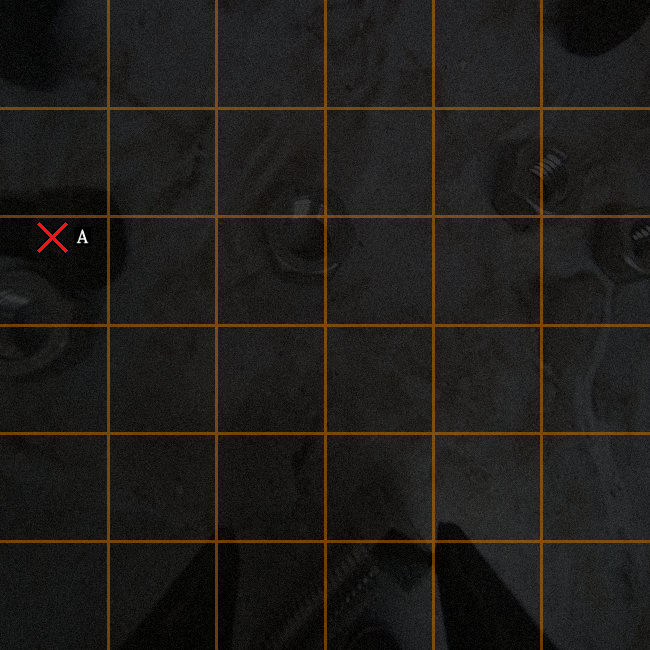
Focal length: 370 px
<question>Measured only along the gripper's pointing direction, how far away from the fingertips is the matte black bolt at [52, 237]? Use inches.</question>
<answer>0.7 inches</answer>
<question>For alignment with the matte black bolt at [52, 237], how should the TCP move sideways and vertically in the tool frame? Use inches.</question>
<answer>2.5 inches left, 2.8 inches up</answer>
